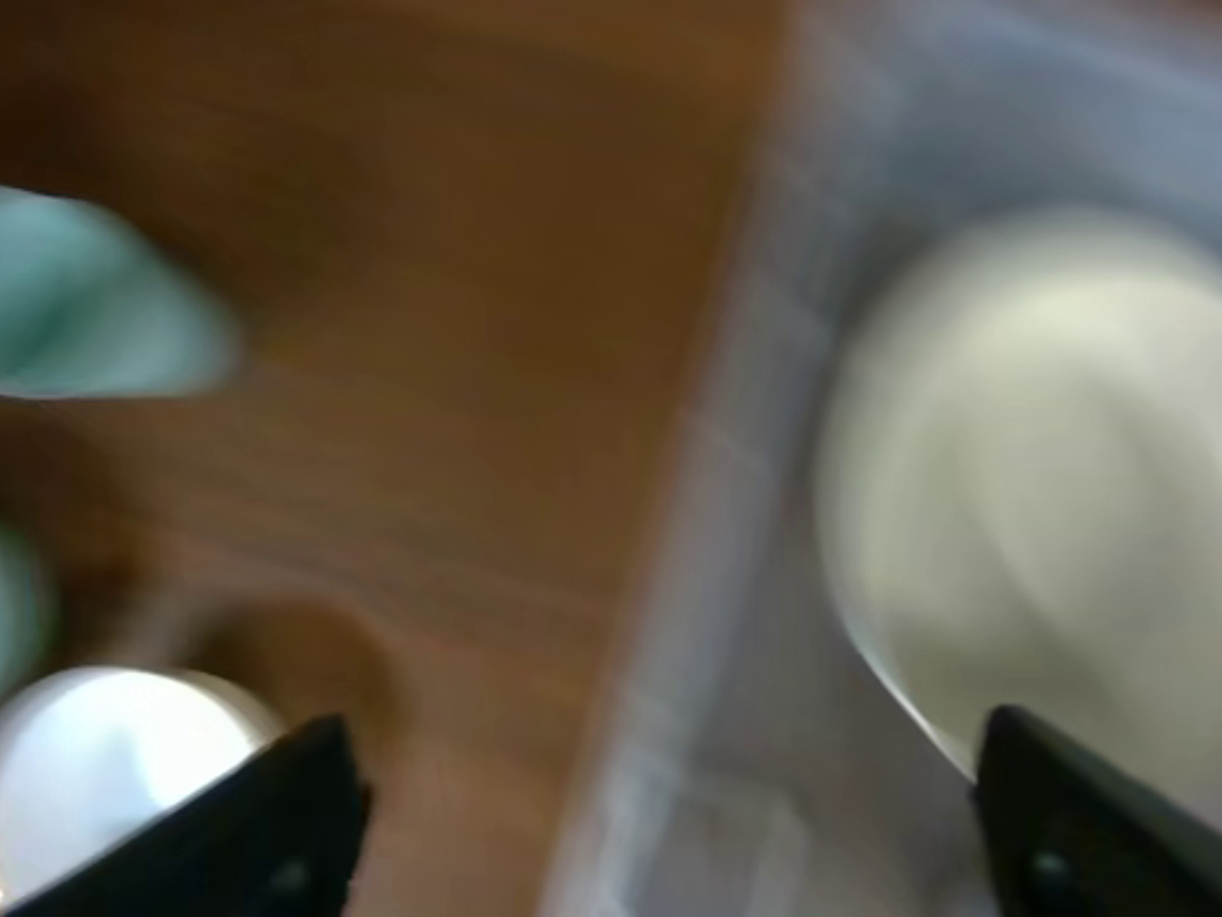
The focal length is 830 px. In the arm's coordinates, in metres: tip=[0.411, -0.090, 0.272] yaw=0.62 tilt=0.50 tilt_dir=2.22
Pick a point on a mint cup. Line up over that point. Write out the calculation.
Mint cup: at (34, 306)
Where the gripper would land: (684, 560)
Error right in the picture ≈ -0.283 m
Error up in the picture ≈ 0.108 m
Picture right, in the arm's axes = (cos(yaw), sin(yaw)) = (cos(0.62), sin(0.62)) = (0.814, 0.581)
Picture up, in the arm's axes = (-sin(yaw), cos(yaw)) = (-0.581, 0.814)
Move = error right × picture right + error up × picture up = -0.283 × (0.814, 0.581) + 0.108 × (-0.581, 0.814) = (-0.293, -0.077) m
Target = tip + move = (0.411, -0.090) + (-0.293, -0.077) = (0.118, -0.167) m
Distance to move = √((-0.293)² + (-0.077)²) = 0.303 m
Lined up before moving (within 0.02 m)? 0.303 ≥ 0.02, so no
